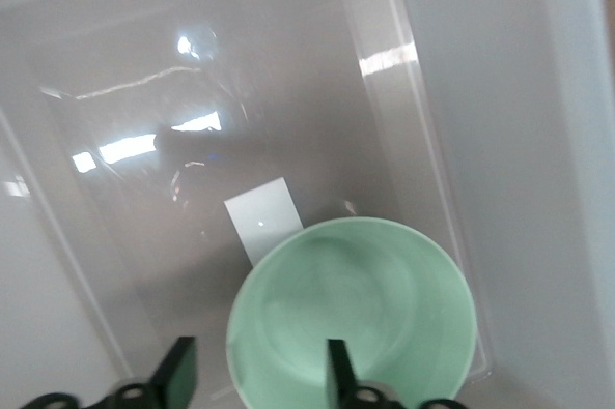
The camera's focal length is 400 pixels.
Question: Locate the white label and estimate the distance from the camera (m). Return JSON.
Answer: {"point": [263, 218], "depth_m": 0.225}

